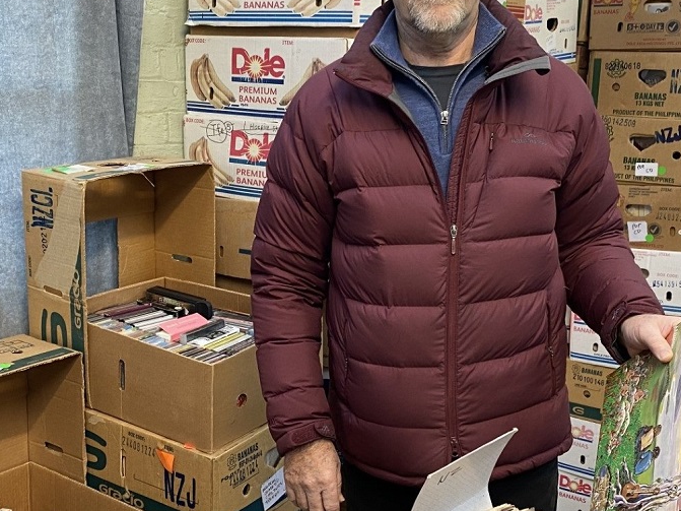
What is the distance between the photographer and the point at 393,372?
1516 mm

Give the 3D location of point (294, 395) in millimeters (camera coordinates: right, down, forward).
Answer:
(-71, 217, 1507)

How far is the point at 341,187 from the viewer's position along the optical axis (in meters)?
1.54

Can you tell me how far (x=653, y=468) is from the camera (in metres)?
1.24

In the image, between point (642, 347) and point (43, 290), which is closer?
point (642, 347)

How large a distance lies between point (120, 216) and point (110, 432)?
58 centimetres

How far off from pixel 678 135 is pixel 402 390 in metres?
2.23

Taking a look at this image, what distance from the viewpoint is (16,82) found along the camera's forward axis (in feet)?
7.23

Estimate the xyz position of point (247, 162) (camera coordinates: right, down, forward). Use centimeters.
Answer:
(-24, -24, 254)

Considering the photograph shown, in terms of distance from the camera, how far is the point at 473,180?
151 cm

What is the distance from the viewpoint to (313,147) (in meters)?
1.57

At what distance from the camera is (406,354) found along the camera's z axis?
1.51m

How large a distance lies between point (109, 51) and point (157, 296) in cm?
61

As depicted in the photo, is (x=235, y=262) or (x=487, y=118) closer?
(x=487, y=118)

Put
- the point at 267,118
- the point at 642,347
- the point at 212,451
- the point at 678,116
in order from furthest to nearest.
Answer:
the point at 678,116, the point at 267,118, the point at 212,451, the point at 642,347

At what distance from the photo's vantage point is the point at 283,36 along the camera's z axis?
245 centimetres

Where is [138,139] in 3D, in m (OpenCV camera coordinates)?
(-0.53, -0.30, 2.58)

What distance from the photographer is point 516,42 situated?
1.56 m

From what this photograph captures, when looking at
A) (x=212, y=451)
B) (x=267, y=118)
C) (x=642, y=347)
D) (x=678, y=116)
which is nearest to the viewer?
(x=642, y=347)

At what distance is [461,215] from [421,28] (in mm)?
286

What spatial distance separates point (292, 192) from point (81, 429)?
92 cm

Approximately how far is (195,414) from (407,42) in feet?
2.93

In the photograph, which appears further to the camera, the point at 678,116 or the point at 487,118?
the point at 678,116
